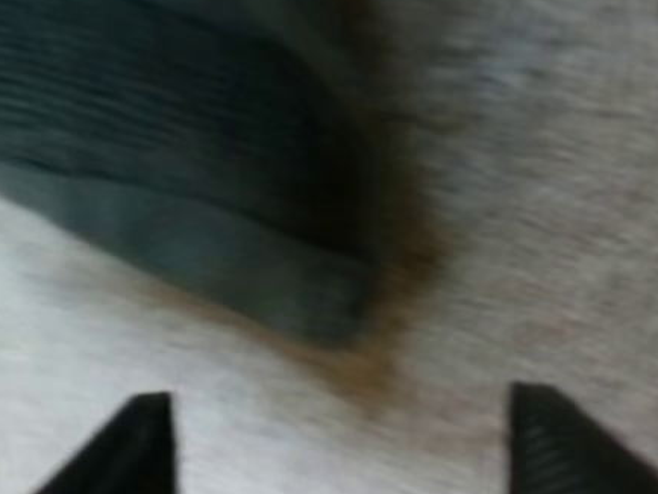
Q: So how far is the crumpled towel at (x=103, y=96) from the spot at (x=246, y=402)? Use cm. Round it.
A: roughly 6 cm
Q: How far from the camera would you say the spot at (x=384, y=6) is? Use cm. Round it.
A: It's 14 cm away.
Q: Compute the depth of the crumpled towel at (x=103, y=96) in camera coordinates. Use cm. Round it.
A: Estimated at 15 cm.
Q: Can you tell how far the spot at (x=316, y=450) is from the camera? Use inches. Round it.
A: It's roughly 7 in from the lens.
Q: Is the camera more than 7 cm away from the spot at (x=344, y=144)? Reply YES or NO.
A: YES.
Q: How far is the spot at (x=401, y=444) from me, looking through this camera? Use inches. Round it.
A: Close to 6 in.
